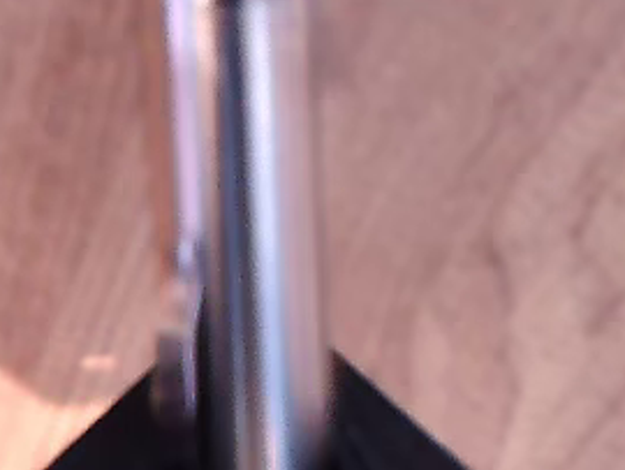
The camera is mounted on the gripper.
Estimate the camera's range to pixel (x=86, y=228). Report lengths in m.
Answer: ~0.14 meters
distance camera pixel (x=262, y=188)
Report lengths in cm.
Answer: ~10 centimeters
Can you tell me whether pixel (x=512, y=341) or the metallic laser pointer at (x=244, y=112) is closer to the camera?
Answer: The metallic laser pointer at (x=244, y=112)
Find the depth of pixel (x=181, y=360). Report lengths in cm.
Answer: ~10 centimeters
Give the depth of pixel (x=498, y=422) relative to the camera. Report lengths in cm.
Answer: ~17 centimeters
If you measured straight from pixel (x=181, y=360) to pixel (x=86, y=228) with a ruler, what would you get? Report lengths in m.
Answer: ~0.04 meters
